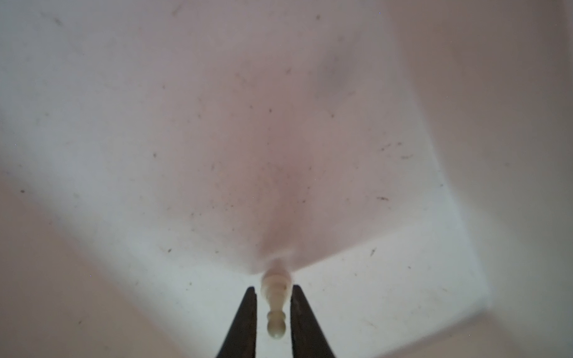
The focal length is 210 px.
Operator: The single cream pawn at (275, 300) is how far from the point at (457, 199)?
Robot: 9.4 centimetres.
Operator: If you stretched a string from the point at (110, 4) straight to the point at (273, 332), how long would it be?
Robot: 13.3 centimetres.
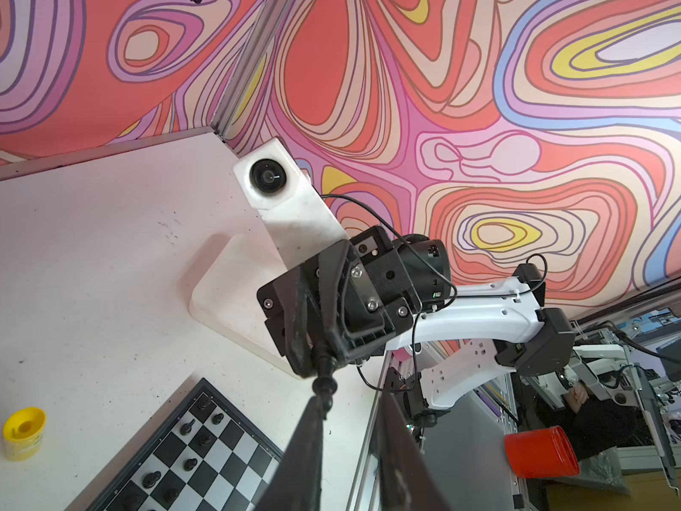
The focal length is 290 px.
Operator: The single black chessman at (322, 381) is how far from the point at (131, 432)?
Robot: 39.9 centimetres.
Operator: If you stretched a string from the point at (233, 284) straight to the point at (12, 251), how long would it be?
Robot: 29.1 centimetres.
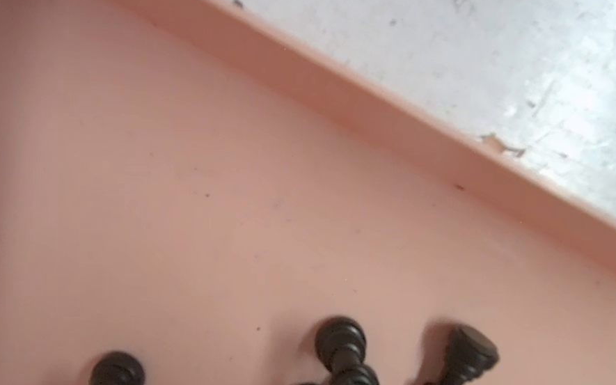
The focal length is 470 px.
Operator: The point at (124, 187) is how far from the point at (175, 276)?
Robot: 2.2 centimetres.
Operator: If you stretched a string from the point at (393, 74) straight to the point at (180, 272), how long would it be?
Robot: 6.5 centimetres.
